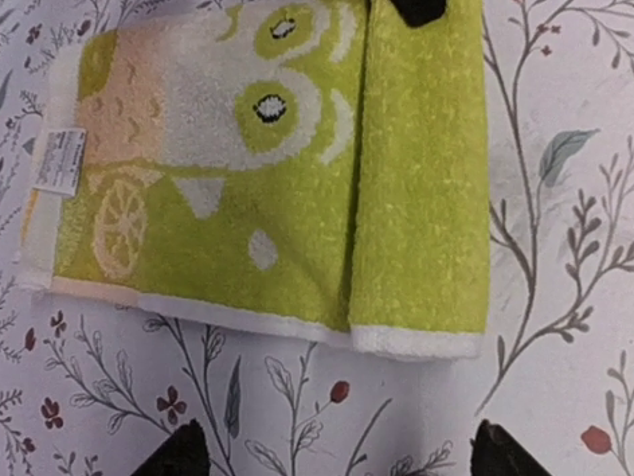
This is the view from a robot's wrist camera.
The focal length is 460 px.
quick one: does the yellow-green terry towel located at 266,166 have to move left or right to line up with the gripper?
right

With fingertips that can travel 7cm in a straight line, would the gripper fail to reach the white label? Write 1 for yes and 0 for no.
1

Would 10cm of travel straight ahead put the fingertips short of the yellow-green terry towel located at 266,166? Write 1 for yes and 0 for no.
0

